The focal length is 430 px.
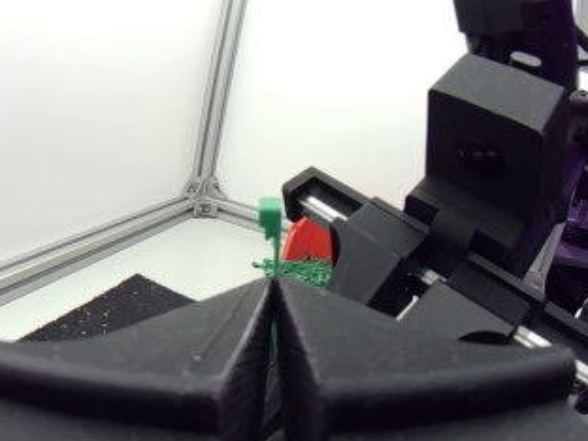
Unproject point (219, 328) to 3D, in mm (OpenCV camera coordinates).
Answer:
(-11, 17, 63)

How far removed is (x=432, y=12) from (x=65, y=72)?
667 millimetres

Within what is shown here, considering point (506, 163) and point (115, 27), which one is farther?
point (115, 27)

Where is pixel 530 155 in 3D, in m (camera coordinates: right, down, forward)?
(0.071, -0.017, 0.113)

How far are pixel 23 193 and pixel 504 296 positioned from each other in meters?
0.568

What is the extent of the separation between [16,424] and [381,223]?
13.9cm

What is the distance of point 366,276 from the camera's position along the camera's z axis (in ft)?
0.462

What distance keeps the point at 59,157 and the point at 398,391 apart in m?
0.617

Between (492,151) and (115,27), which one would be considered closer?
(492,151)

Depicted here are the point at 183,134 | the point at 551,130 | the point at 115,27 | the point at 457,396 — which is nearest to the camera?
the point at 457,396

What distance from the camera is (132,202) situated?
2.463 feet

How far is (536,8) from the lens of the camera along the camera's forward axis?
15.0 centimetres

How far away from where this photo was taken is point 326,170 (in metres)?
0.876

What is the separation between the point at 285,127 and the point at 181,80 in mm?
237

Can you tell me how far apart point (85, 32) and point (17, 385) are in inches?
23.82

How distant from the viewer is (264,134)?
89.4cm

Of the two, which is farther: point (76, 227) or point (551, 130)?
point (76, 227)

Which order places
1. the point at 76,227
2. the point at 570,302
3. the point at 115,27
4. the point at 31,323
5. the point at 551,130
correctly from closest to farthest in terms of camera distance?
1. the point at 551,130
2. the point at 31,323
3. the point at 115,27
4. the point at 76,227
5. the point at 570,302

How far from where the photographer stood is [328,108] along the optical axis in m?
0.841

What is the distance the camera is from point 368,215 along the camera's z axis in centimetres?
16.0

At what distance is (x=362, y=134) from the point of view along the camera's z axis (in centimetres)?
83.6

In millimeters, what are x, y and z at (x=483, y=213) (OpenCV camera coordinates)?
(66, -1, 140)

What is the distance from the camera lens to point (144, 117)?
70.5cm
